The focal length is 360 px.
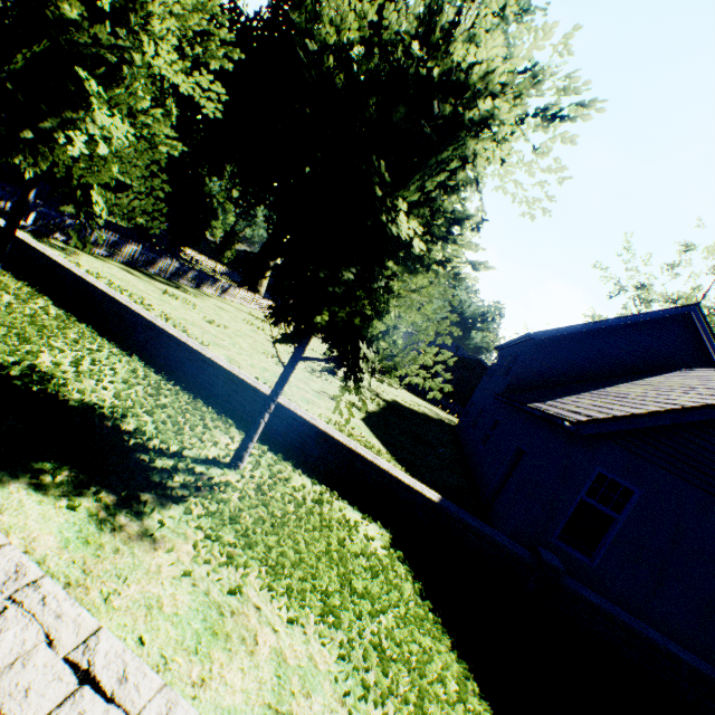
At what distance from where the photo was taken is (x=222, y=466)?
18.3 feet

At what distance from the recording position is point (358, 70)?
12.0 feet

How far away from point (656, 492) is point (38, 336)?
12949 millimetres

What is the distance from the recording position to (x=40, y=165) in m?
6.32

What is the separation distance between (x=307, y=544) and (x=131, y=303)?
288 inches

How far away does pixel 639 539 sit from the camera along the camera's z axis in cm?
795

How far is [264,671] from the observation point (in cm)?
305

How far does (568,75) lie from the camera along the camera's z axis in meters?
4.62

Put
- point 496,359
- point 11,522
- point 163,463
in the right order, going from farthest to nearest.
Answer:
point 496,359 > point 163,463 > point 11,522

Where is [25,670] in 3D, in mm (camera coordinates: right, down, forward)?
(-2124, 2003, 2285)

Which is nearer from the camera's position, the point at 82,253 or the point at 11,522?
the point at 11,522

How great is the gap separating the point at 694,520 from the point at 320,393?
11.1 metres

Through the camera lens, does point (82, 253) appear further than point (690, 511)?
Yes

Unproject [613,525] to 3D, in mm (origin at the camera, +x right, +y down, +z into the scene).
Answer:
(5816, 3814, 8109)

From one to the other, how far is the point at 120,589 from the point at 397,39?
575cm

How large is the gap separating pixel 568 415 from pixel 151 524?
8.83 metres

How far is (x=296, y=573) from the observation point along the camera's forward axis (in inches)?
168

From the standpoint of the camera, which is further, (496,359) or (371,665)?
(496,359)

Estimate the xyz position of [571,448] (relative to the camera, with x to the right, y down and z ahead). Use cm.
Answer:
(497, 212, 831)

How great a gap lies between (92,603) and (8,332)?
5.60m

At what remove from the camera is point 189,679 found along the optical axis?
271cm

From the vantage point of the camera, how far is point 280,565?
13.8 feet

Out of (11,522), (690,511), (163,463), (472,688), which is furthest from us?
(690,511)
